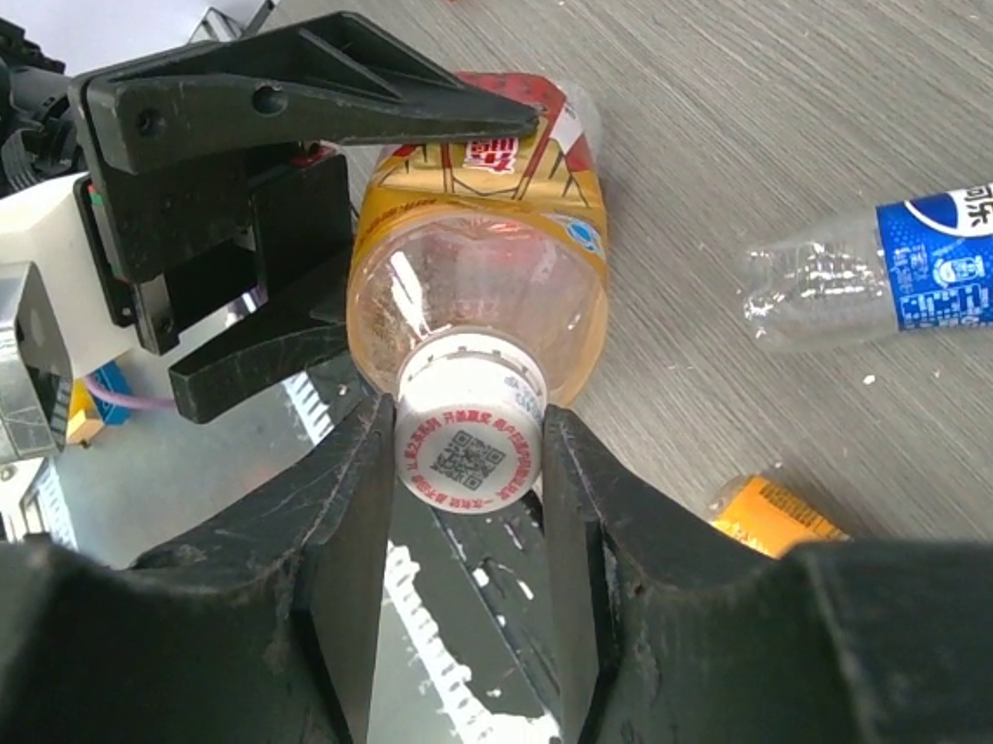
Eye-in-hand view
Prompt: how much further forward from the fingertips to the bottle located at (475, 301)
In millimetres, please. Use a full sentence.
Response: For the fingertips to be even with the bottle located at (475, 301), the arm must advance 28 mm.

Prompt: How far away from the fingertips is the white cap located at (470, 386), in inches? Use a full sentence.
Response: Distance from the claw tips to the white cap located at (470, 386) is estimated at 0.6 in.

